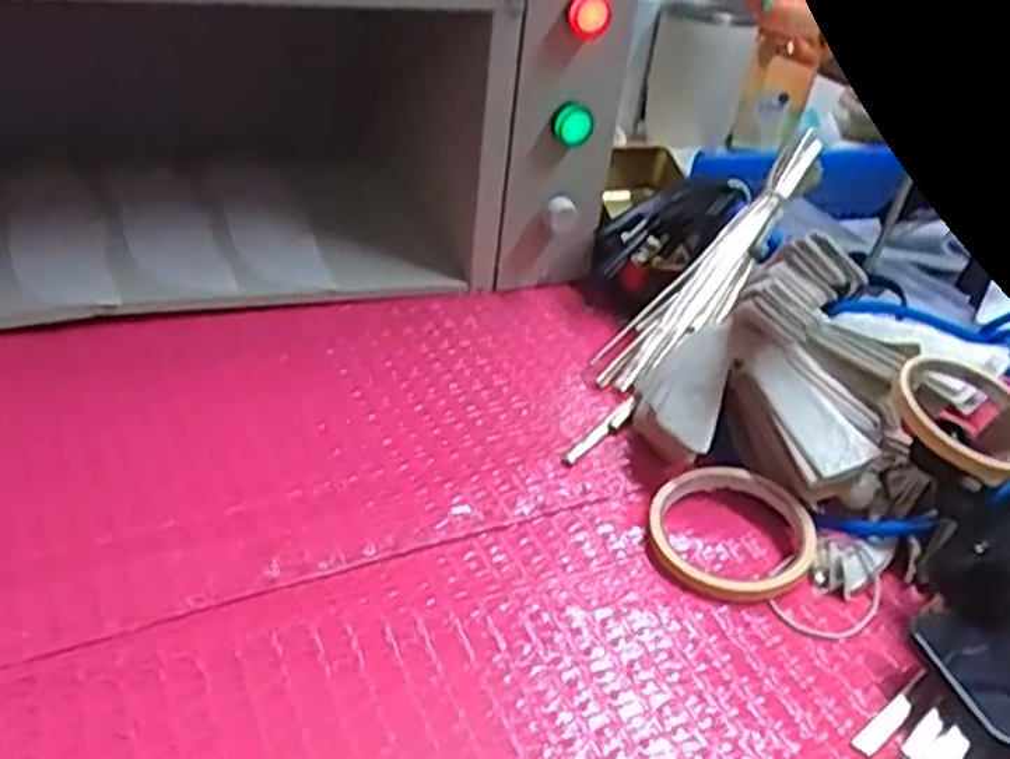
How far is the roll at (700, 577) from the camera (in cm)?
51.9
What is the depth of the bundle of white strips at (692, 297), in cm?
66.3
